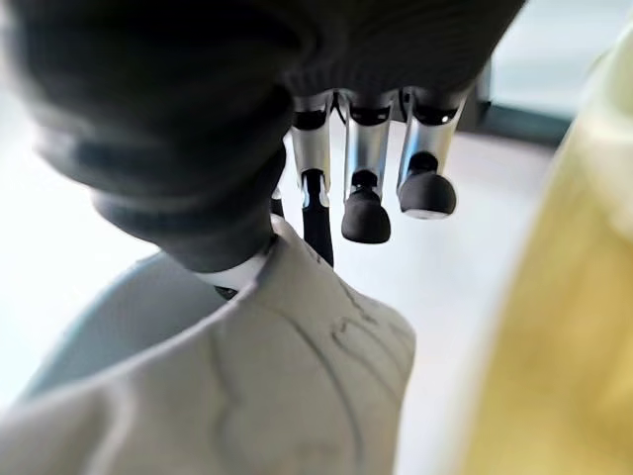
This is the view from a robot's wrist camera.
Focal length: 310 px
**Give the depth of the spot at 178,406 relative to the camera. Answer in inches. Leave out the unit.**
2.5

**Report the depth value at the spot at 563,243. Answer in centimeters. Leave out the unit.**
21.5

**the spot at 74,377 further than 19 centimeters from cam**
No

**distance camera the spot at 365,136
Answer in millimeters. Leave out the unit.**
148

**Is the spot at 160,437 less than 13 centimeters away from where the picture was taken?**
Yes

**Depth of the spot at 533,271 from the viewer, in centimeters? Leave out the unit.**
22.5

